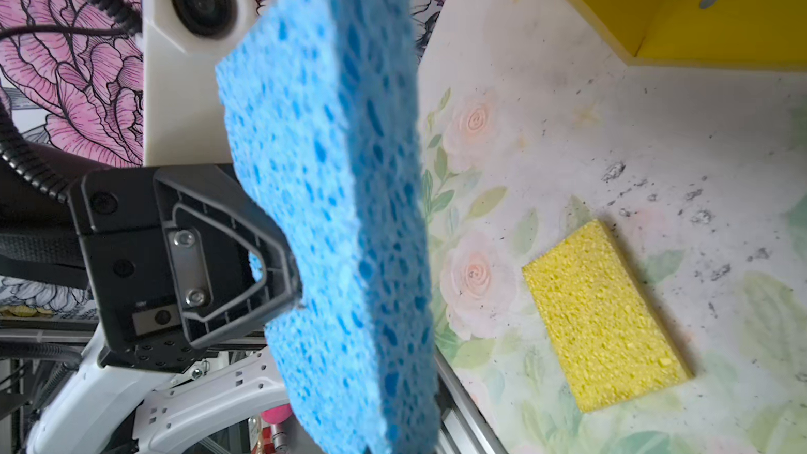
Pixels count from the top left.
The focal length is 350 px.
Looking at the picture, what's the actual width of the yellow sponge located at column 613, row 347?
Approx. 2.9 inches.
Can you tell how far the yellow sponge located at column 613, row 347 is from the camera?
Approx. 10.0 inches.
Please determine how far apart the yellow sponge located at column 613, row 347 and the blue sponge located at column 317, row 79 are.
Approx. 10.9 inches.
